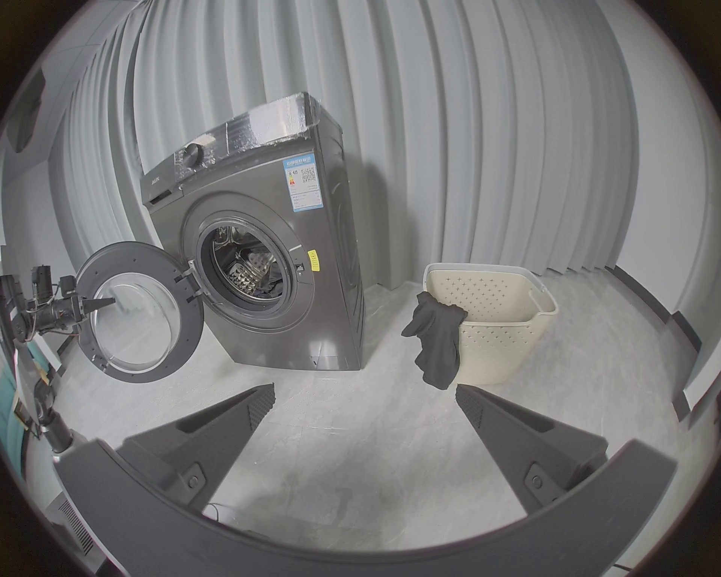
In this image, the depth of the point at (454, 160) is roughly 776 mm.
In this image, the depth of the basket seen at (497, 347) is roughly 481 mm.
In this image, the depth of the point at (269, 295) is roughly 670 mm.
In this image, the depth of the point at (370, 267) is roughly 1125 mm.
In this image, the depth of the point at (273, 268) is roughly 684 mm.
